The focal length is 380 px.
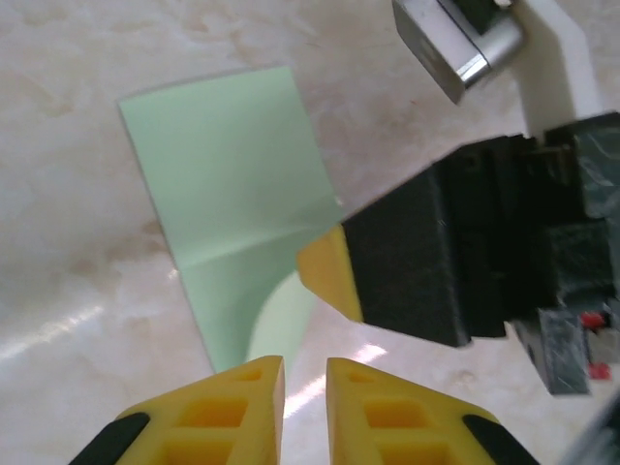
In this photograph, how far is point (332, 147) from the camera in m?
0.24

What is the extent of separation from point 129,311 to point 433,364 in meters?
0.19

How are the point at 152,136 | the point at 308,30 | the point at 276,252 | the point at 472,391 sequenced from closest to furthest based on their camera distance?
the point at 152,136 → the point at 276,252 → the point at 308,30 → the point at 472,391

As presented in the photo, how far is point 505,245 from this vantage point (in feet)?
0.35

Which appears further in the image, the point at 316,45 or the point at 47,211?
the point at 316,45

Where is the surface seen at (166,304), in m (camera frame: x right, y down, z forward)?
(-0.069, 0.035, 0.191)

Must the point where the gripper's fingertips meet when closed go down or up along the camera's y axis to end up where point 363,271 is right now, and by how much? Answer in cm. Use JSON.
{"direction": "up", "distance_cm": 2.2}

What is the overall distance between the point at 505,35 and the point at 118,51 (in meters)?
0.18

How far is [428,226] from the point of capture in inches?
4.48

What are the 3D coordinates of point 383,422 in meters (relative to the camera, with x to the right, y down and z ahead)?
(0.015, 0.036, 0.073)

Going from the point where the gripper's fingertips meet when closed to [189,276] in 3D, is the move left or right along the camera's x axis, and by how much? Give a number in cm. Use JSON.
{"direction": "left", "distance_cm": 6.0}

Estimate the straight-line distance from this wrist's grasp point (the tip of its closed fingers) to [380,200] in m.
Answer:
0.06

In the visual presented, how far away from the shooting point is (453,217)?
0.11 metres

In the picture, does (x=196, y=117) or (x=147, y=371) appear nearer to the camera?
(x=147, y=371)

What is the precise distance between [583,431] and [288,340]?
27.4 cm

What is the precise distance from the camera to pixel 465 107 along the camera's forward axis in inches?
11.43

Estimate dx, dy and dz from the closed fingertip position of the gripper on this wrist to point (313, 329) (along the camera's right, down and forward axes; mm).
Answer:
(5, 20, 128)

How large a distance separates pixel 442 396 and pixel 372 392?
13 millimetres

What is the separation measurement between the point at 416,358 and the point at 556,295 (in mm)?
171

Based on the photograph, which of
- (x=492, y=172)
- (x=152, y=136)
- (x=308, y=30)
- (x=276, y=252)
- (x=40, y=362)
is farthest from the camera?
(x=308, y=30)

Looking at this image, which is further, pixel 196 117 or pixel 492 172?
pixel 196 117

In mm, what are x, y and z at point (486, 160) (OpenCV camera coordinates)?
(53, -22, 109)

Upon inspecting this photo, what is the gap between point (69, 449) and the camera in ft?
0.55

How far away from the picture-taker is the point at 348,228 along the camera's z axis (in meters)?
0.13

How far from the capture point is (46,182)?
17.5 centimetres

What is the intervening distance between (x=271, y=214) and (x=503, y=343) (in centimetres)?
20.1

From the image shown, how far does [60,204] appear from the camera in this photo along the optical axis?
6.94 inches
